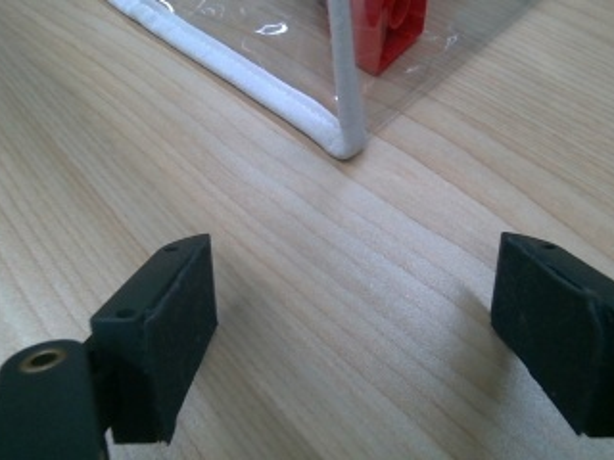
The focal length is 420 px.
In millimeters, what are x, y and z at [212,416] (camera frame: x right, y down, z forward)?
(-21, 42, 93)

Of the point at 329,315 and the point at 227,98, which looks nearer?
the point at 329,315

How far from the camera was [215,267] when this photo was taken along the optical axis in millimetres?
112

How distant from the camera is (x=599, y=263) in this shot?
0.362ft

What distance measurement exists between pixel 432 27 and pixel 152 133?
114 millimetres

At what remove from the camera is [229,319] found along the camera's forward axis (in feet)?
0.342

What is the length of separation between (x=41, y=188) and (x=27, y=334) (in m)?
0.045

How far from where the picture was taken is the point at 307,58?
0.153 m

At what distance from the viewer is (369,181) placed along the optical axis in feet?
0.411

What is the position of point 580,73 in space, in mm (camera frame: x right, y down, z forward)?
(100, -57, 149)

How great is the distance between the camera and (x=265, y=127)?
13.7 centimetres

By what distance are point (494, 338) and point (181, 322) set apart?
74 mm

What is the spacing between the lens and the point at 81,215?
120mm

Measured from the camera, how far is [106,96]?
14.5 cm

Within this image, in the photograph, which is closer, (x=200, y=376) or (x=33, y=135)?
(x=200, y=376)
